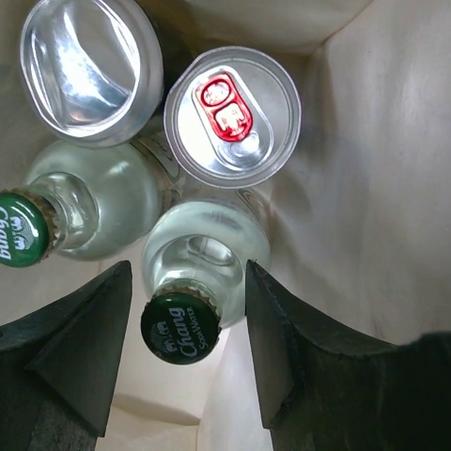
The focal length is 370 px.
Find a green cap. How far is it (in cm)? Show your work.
Pixel: (178, 321)
Opposite edges: (141, 327), (219, 327)
Size in the image = 219 - 141 = 78 px
Actual size ~ 2.7 cm
Distance = focal length * actual size / size in the image = 370 * 2.7 / 78 = 12.8 cm
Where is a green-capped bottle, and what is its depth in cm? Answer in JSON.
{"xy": [85, 202], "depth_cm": 14.8}
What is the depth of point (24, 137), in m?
0.17
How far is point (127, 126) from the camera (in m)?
0.13
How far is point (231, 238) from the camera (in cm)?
15.7
